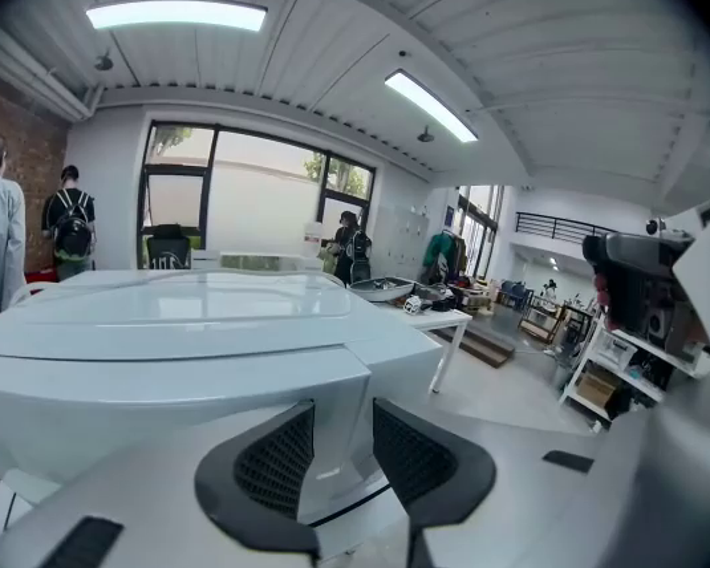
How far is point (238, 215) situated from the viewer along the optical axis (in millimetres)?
2576

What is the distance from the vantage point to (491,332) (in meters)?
2.980

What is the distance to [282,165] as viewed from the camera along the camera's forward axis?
106.68 inches

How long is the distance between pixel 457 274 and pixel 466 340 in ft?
6.349

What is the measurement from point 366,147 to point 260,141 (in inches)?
63.98

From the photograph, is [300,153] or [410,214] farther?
[410,214]

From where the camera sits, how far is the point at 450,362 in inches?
64.22

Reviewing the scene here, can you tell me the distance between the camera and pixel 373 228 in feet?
11.862

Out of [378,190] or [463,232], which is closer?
[378,190]

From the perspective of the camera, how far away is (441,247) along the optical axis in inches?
163.30

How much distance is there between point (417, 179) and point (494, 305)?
3897 mm

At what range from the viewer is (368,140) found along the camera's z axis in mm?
2894

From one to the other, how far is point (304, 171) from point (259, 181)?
2.352ft

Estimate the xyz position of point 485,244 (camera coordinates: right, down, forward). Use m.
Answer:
(4.109, -1.288, 5.777)

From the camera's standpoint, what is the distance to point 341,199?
334.9cm

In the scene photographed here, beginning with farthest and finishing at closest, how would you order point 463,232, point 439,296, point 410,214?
point 463,232 → point 410,214 → point 439,296

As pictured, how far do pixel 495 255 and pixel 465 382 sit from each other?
568.9 centimetres

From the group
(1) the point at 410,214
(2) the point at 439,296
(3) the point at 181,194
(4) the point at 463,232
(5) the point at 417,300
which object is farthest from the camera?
(4) the point at 463,232

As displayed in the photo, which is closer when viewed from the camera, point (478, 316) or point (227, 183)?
point (227, 183)

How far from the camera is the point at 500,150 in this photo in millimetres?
2233

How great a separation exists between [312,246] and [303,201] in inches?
35.41

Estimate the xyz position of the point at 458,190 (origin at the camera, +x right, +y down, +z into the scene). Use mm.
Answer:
(2553, -2331, 4497)

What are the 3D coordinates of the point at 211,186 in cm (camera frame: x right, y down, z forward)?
(-194.9, -139.8, 226.8)
